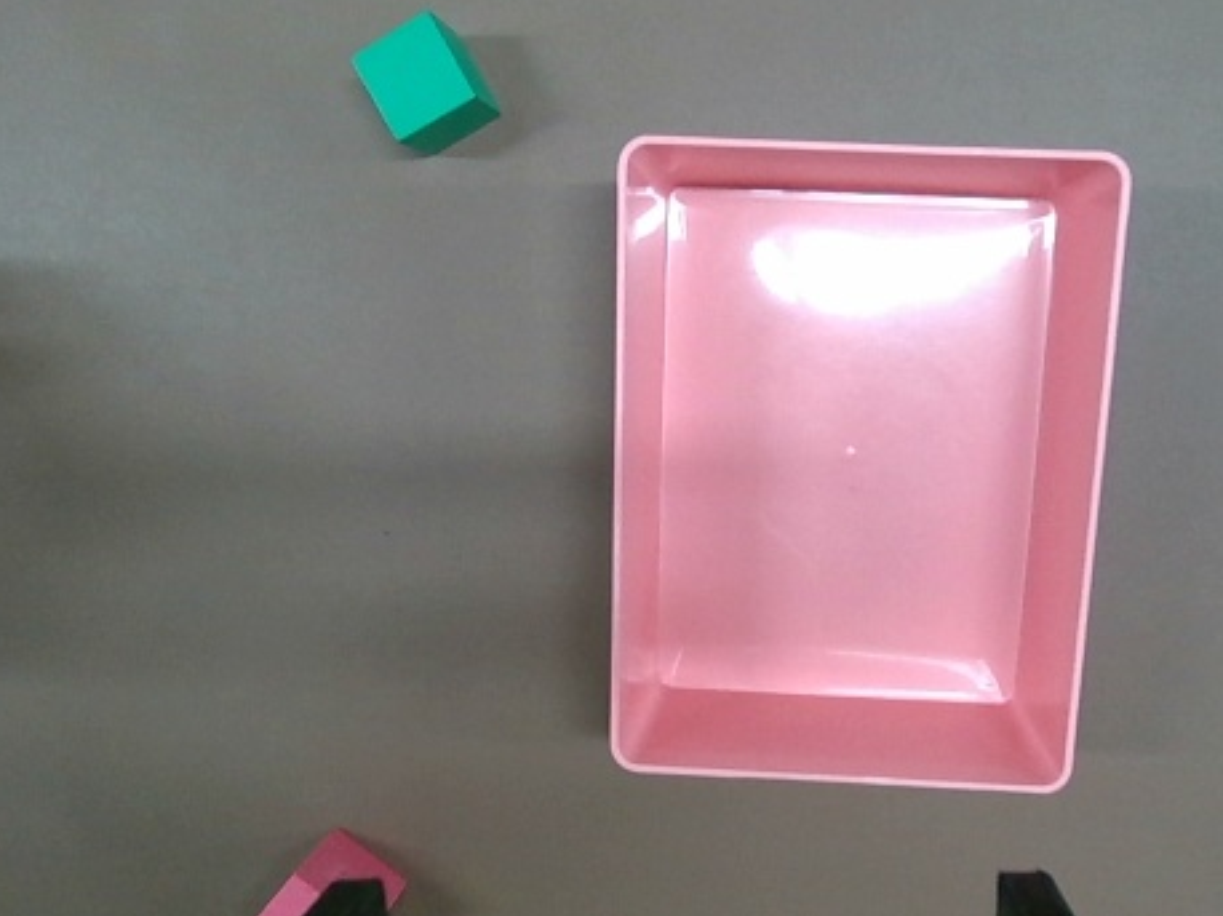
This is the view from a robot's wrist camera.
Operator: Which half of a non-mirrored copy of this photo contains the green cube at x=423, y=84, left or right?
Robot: Left
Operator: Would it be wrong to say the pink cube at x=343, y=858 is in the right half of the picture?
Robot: Yes
